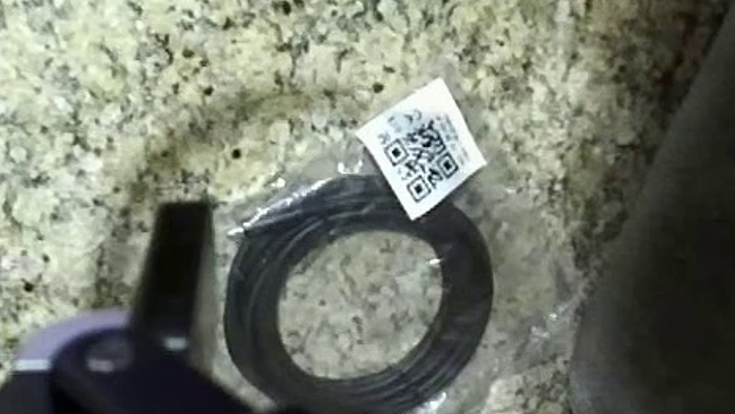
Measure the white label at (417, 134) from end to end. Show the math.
Physical size ≈ 5.0 cm
Endpoints: (397, 103), (453, 190)
Size in pixels = √((453 − 397)² + (190 − 103)²) = 103 px
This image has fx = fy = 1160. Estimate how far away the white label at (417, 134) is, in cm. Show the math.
Distance = focal length × physical size ÷ size in pixels = 1160 × 5.0 ÷ 103 = 56.3 cm
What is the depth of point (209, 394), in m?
0.110
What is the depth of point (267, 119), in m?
0.551
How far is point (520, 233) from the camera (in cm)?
58.8
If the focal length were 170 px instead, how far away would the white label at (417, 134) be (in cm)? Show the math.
Distance = focal length × physical size ÷ size in pixels = 170 × 5.0 ÷ 103 = 8.3 cm
